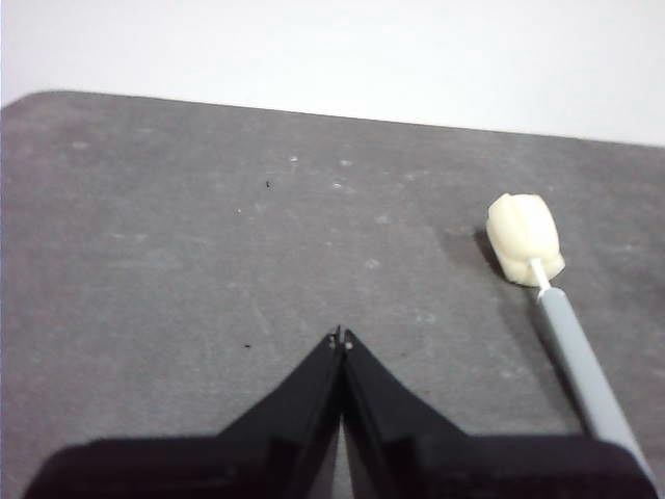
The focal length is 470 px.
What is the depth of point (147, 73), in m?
0.68
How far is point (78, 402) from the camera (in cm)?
24.8
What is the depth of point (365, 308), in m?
0.34
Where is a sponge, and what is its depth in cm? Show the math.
Location: (523, 234)
Opposite edges: (495, 250), (554, 225)
Span in the image = √((554 − 495)² + (250 − 225)²) = 64 px
Real span ≈ 5.0 cm
Depth = focal length × real span ÷ span in the image = 470 × 5.0 ÷ 64 = 36.7 cm
